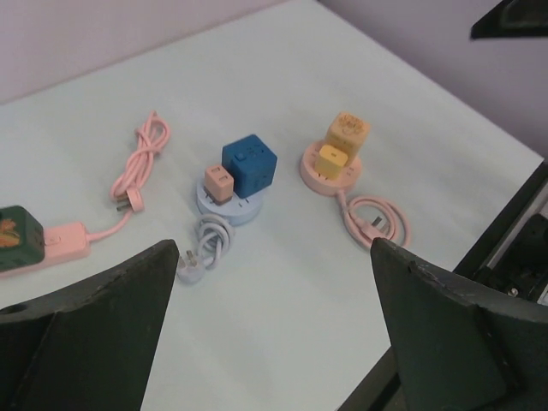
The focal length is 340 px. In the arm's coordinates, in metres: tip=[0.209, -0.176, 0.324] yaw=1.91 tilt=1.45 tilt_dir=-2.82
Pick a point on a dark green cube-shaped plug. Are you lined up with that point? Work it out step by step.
Dark green cube-shaped plug: pixel (21, 233)
Going straight down, the gripper lands at: (244, 359)
Error right in the picture: about -0.254 m
Error up in the picture: about 0.110 m
Picture right, in the arm's axes = (cos(yaw), sin(yaw)) = (cos(1.91), sin(1.91)) = (-0.333, 0.943)
Picture up, in the arm's axes = (-sin(yaw), cos(yaw)) = (-0.943, -0.333)
Move = error right * picture right + error up * picture up = -0.254 * (-0.333, 0.943) + 0.110 * (-0.943, -0.333) = (-0.019, -0.276) m
New position = tip + move = (0.209, -0.176) + (-0.019, -0.276) = (0.190, -0.452) m
Distance to move = sqrt((-0.019)^2 + (-0.276)^2) = 0.277 m
Lined up (within 0.02 m)? 0.277 >= 0.02, so no
